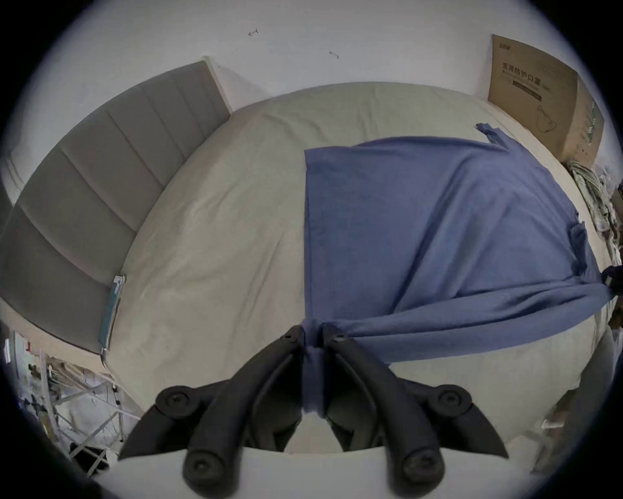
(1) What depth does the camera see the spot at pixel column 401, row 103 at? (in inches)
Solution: roughly 15.7 inches
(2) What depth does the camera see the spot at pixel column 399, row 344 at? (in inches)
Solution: roughly 4.7 inches
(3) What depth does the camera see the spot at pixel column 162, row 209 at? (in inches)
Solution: roughly 13.7 inches
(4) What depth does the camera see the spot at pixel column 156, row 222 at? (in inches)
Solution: roughly 12.7 inches
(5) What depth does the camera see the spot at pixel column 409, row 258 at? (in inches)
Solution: roughly 6.3 inches
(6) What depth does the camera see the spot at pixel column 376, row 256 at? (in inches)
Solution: roughly 6.7 inches
